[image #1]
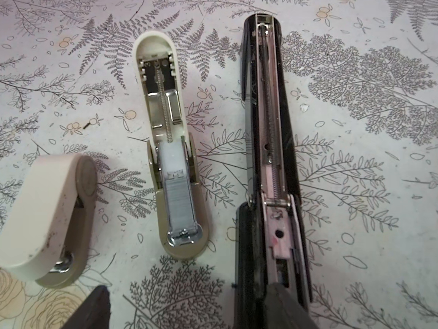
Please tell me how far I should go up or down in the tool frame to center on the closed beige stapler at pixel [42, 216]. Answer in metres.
up by 0.010 m
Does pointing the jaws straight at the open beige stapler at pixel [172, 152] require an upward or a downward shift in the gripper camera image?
up
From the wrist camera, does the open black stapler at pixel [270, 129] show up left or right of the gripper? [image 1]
right
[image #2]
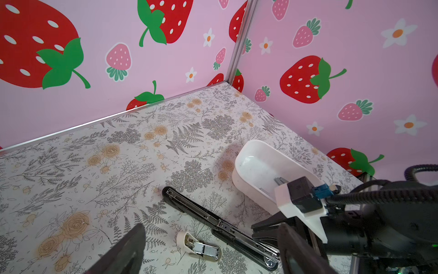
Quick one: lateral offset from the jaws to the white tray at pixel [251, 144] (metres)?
right by 0.123 m
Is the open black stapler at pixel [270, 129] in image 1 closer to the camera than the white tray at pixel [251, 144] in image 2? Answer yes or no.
yes
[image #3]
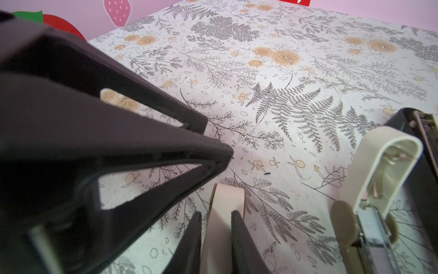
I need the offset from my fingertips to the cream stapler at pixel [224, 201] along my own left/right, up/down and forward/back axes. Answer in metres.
right by 0.006 m, up by 0.004 m, forward by 0.010 m
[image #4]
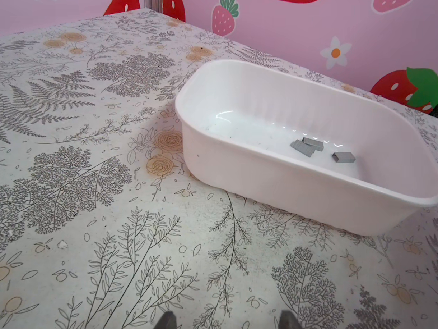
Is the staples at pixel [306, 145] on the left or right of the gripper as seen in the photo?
right
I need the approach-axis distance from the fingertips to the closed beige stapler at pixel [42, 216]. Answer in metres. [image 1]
~0.032 m
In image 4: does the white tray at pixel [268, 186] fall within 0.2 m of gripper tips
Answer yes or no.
yes
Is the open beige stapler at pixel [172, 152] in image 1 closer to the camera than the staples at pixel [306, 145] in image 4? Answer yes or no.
yes
